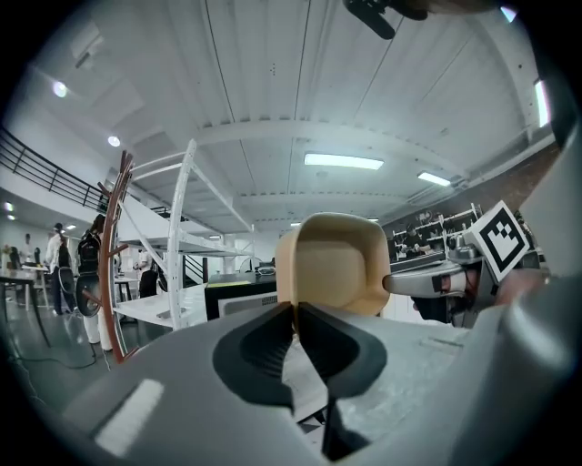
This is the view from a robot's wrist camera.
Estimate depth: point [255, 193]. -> 3.23 metres
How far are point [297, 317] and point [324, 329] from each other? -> 0.03 metres
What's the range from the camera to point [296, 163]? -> 2.25 metres
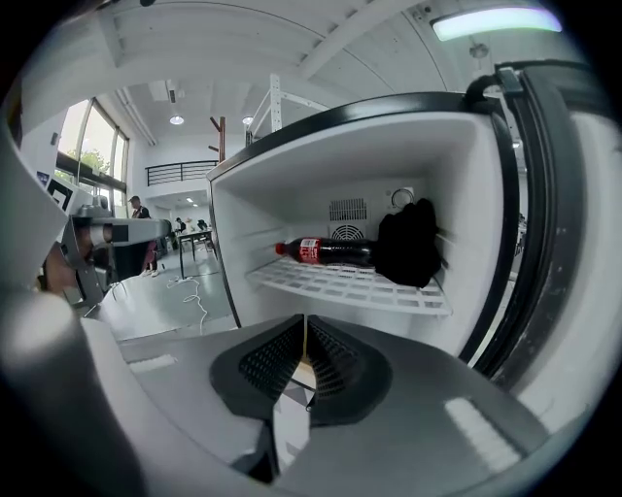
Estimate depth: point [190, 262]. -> 2.86 metres
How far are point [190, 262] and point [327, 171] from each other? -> 3.88 metres
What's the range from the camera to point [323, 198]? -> 0.35 metres
